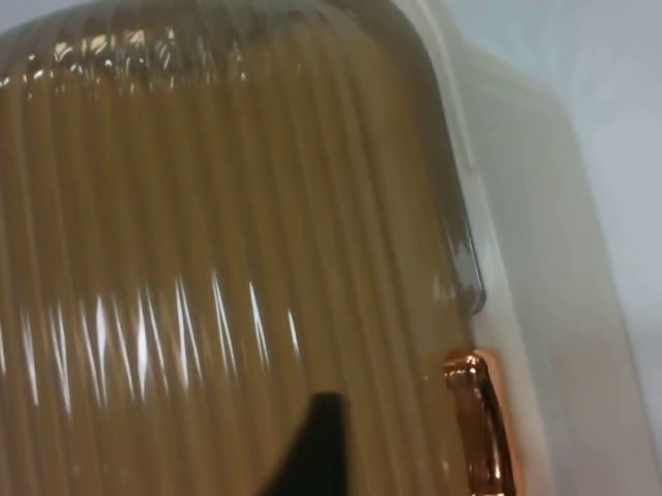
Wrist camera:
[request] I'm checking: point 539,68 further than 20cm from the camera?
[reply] yes
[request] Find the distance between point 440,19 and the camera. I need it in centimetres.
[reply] It's 34cm away.
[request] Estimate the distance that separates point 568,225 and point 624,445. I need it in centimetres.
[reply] The distance is about 10cm.
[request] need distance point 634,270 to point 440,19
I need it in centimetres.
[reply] Close to 17cm.
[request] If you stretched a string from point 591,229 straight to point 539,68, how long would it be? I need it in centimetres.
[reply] About 8cm apart.
